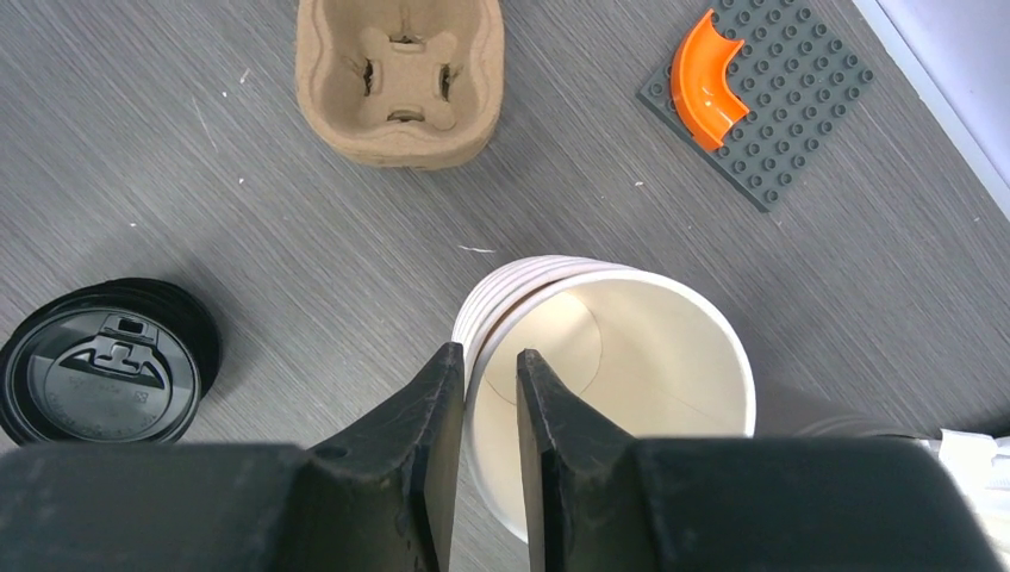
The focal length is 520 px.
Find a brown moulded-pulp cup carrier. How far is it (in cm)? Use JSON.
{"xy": [401, 58], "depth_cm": 30.4}
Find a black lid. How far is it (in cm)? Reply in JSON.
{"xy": [110, 358], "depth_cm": 27.4}
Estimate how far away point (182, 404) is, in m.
0.291
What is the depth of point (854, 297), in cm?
38.8
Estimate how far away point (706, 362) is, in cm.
17.2
